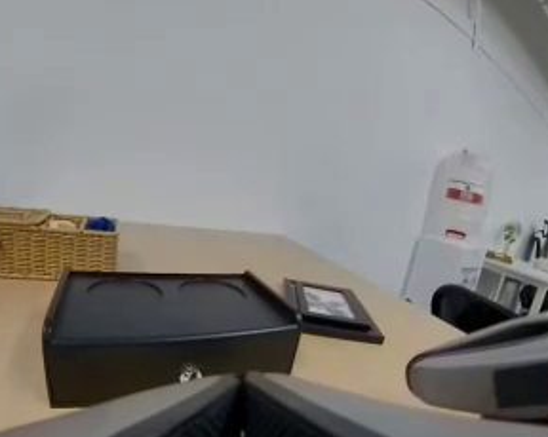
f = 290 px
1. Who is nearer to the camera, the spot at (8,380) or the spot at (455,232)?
spot at (8,380)
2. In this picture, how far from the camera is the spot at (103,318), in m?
0.21
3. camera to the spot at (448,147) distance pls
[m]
1.62
